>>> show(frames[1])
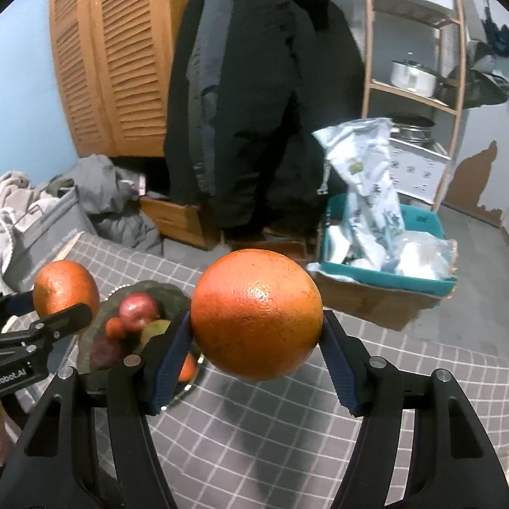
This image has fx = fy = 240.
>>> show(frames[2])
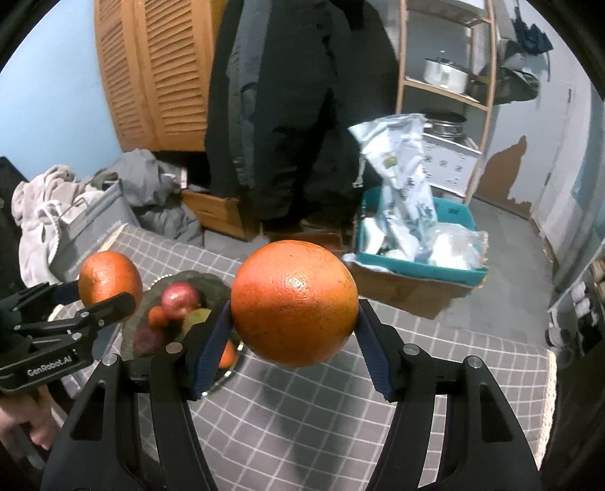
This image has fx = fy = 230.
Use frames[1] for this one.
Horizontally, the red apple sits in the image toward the left.
